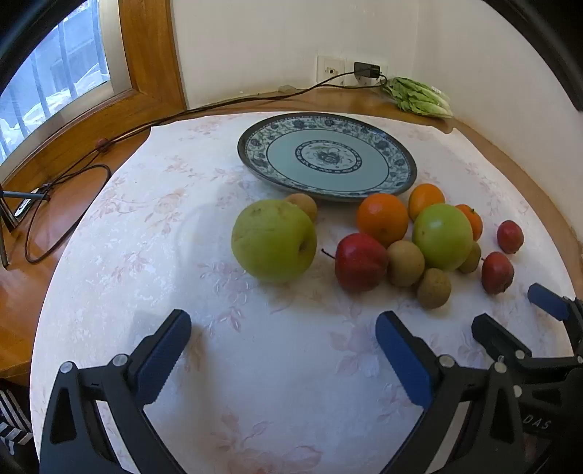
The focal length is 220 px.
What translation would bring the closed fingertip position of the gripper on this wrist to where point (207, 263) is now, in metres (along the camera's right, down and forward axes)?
(-0.047, -0.027, 0.003)

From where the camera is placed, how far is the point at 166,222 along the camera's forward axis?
0.511 ft

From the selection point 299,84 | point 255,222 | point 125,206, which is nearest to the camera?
point 255,222

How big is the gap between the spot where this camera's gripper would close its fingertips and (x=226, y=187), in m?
0.111

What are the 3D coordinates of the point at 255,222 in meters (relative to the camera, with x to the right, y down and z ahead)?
(-0.013, -0.013, 0.102)

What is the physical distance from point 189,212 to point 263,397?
13.9 cm

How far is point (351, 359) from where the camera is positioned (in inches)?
3.90

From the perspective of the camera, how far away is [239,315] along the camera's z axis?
0.374 ft

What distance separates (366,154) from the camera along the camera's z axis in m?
0.210

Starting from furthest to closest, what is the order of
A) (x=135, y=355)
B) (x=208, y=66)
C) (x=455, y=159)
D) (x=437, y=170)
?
(x=208, y=66) → (x=455, y=159) → (x=437, y=170) → (x=135, y=355)

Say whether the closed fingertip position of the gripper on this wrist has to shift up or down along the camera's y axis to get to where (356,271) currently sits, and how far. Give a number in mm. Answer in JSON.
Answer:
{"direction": "up", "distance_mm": 24}

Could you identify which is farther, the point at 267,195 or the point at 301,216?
the point at 267,195

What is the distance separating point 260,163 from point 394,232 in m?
0.128

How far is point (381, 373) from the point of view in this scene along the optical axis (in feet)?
0.305

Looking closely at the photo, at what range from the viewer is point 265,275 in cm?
10.9

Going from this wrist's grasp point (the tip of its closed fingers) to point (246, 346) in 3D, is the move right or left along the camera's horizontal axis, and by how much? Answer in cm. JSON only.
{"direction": "left", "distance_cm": 1.8}

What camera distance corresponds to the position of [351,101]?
1.260 ft

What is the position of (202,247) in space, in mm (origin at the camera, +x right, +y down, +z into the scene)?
(-54, -2, 141)

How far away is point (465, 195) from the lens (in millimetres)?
184

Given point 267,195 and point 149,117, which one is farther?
point 149,117

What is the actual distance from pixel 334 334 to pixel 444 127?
0.532 metres

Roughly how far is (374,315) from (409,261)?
3.6cm

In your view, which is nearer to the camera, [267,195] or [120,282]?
[120,282]

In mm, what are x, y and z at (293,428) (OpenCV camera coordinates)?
(5, 82, 79)

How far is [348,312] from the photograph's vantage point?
114mm

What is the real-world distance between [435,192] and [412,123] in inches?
12.23
